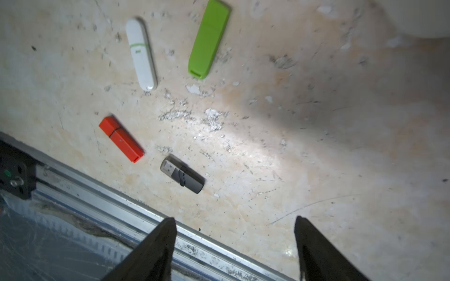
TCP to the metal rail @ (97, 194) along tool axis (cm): 10.5
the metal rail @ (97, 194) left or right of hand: left
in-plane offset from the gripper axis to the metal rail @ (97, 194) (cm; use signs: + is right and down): -19.1, 8.2
